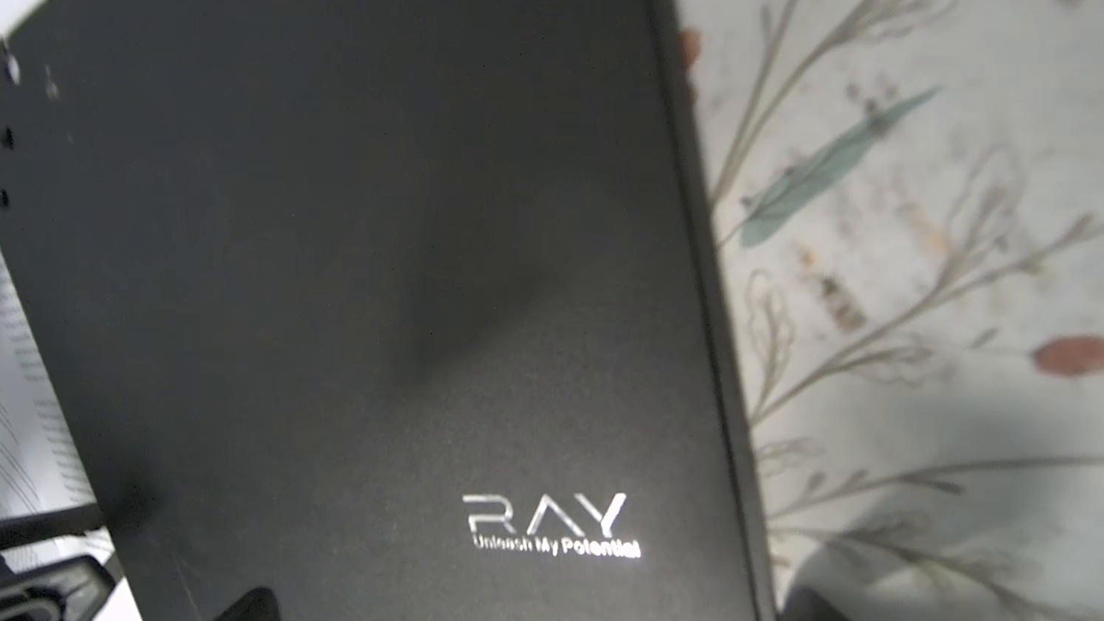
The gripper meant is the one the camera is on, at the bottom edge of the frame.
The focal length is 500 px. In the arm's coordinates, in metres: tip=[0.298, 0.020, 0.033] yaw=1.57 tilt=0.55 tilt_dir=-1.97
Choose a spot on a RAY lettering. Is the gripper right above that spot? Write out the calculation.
RAY lettering: pixel (543, 515)
Where the gripper would land: (569, 554)
Offset right in the image ≈ -0.006 m
Offset up in the image ≈ 0.008 m
Image right, in the arm's axes = (cos(yaw), sin(yaw)) = (cos(1.57), sin(1.57)) = (0.001, 1.000)
Image up, in the arm's axes = (-sin(yaw), cos(yaw)) = (-1.000, 0.001)
Move = offset right × image right + offset up × image up = -0.006 × (0.001, 1.000) + 0.008 × (-1.000, 0.001) = (-0.008, -0.006) m
Target = tip + move = (0.298, 0.020) + (-0.008, -0.006) = (0.290, 0.014) m
Distance to move = √((-0.008)² + (-0.006)²) = 0.010 m
Lined up (within 0.02 m)? 0.010 < 0.02, so yes
